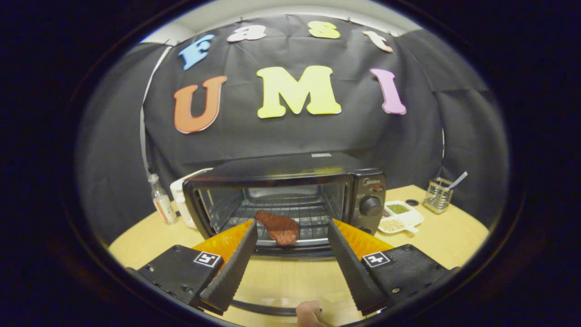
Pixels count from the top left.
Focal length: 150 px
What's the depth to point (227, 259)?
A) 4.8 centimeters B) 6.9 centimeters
B
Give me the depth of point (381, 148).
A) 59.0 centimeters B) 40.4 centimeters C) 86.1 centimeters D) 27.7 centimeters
A
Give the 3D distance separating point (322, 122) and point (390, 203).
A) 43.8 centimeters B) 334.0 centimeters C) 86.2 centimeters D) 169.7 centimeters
A
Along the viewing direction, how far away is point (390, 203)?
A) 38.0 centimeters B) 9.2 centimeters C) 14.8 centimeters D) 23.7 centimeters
A
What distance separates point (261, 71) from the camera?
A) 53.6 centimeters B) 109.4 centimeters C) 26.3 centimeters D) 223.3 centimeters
A
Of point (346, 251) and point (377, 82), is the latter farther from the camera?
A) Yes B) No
A
